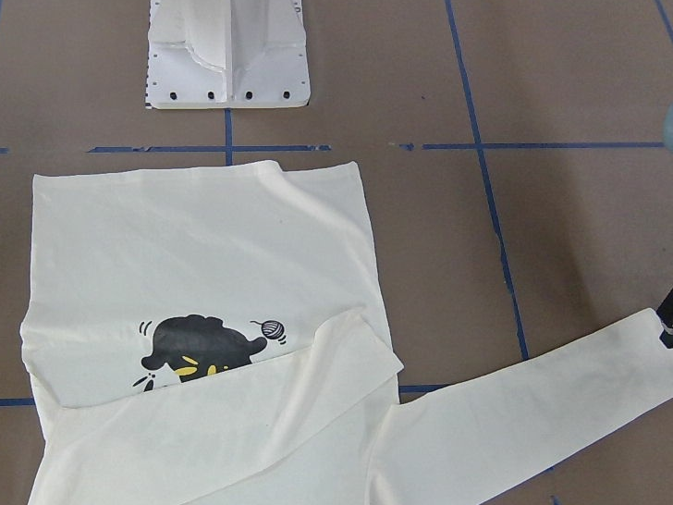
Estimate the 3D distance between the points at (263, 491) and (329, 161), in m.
0.517
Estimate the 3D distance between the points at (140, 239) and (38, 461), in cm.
33.3
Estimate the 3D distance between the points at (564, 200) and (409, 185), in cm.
24.1
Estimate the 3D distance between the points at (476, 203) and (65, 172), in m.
0.628
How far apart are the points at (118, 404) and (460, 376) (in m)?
0.451
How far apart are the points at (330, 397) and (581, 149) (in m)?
0.595
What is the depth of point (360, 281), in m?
0.911
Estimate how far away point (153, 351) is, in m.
0.849
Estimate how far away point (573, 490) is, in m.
0.806
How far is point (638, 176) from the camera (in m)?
1.016
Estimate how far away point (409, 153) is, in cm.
101.4
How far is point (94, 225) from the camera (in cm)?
93.0
